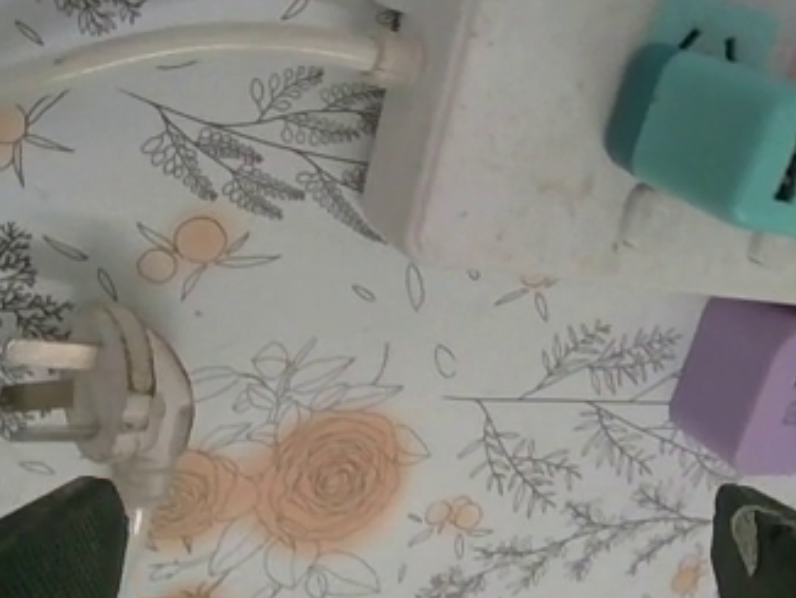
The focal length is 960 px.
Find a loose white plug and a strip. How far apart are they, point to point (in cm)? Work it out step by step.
Loose white plug: pixel (98, 391), depth ≈ 19.6 cm
Strip: pixel (489, 62), depth ≈ 18.8 cm
Offset across the image ≈ 10.2 cm
Depth offset = 19.6 - 18.8 = 0.8 cm
Straight-line distance = √(offset across the image² + depth offset²) = √(10.2² + 0.8²) = 10.2 cm
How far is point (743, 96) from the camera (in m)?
0.171
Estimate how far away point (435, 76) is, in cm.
18.9
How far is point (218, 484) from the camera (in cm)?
24.4
